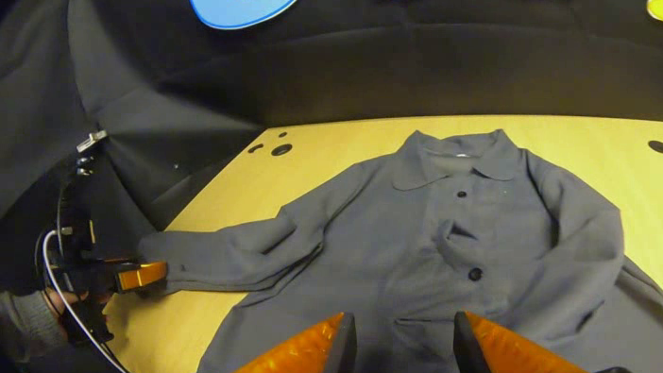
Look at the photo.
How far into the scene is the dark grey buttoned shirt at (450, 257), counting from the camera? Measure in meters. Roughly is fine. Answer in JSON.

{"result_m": 0.27}

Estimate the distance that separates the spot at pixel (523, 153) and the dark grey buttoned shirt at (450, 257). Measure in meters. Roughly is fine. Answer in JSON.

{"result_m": 0.32}

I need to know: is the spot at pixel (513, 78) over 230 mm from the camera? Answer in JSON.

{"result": true}

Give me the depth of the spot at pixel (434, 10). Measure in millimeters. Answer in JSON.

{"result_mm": 441}

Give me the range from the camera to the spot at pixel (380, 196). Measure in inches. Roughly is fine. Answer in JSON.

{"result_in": 19}

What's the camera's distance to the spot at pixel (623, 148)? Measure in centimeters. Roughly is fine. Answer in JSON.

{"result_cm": 39}

